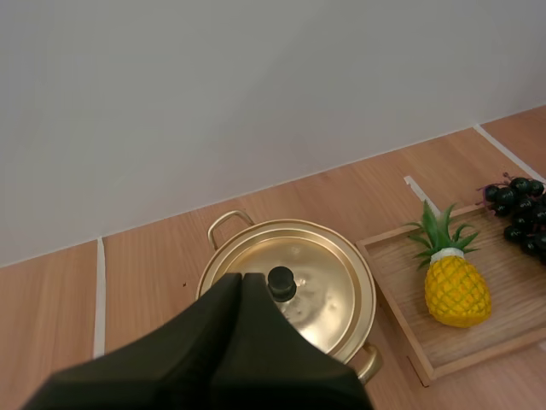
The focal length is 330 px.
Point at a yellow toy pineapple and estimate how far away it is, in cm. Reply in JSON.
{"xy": [457, 296], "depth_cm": 30.5}
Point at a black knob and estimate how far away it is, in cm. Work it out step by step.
Location: (281, 284)
Edges: (276, 267), (286, 301)
Apparent size = √((286 - 276)² + (301 - 267)²) = 35 px
True size ≈ 3.3 cm
Distance = focal length · true size / apparent size = 330 · 3.3 / 35 = 31.1 cm
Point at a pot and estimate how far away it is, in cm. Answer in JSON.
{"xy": [330, 309], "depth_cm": 30.1}
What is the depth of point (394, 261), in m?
0.397
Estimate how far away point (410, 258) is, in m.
0.397
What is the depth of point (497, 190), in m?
0.397
